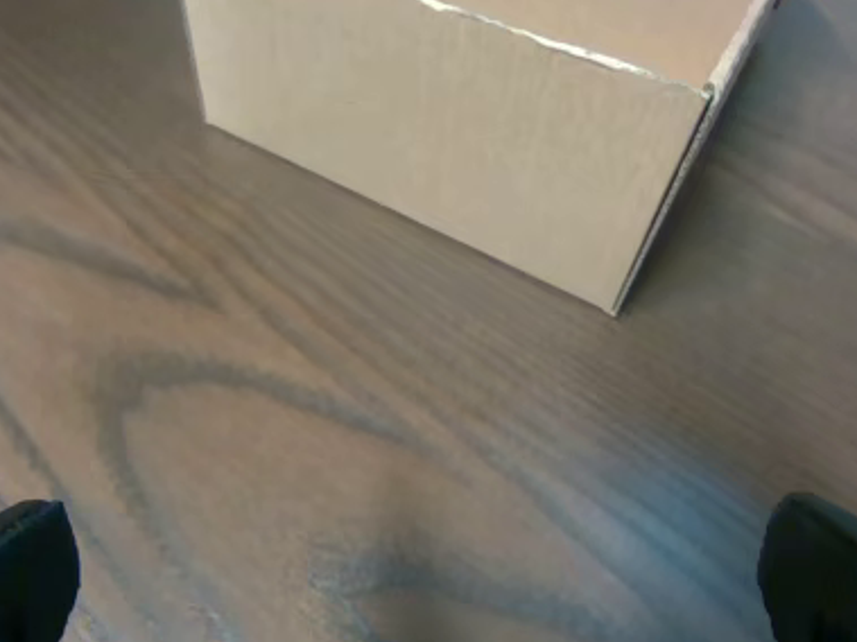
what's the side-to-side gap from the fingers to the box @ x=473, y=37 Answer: 1.8 centimetres right
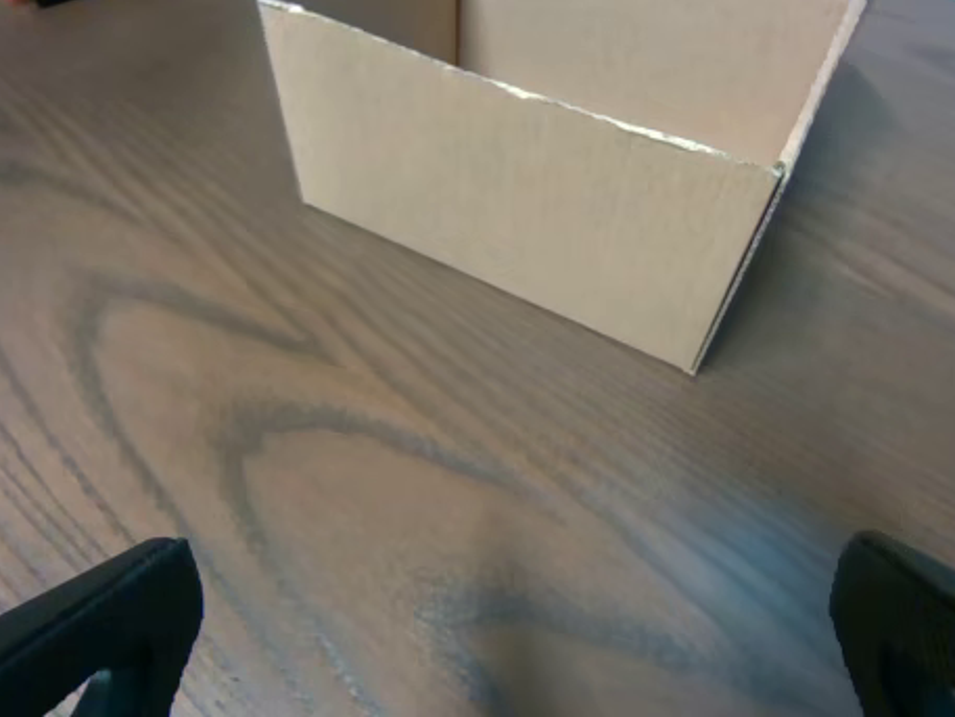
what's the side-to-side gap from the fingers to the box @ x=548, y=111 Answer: 1.2 centimetres right
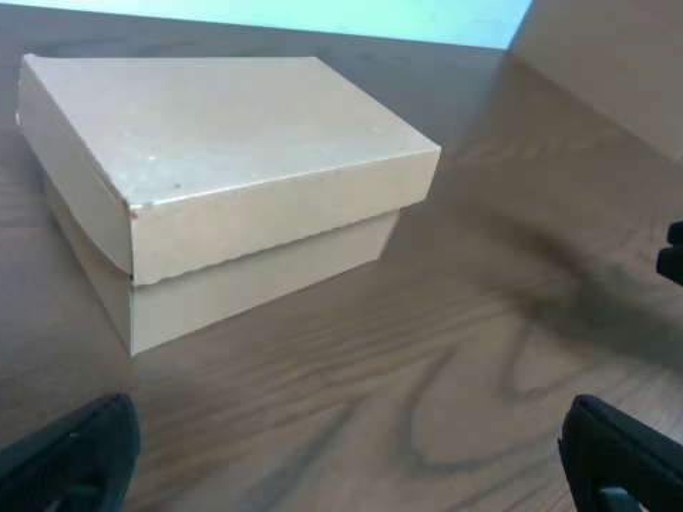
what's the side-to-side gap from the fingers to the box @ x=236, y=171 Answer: 4.9 centimetres left
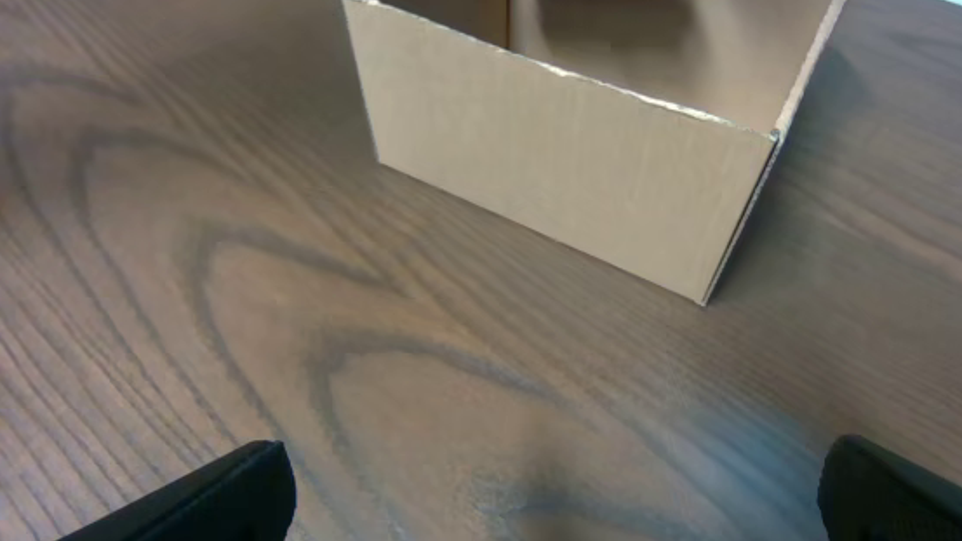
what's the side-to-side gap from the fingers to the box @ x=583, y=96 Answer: 1.2 centimetres right
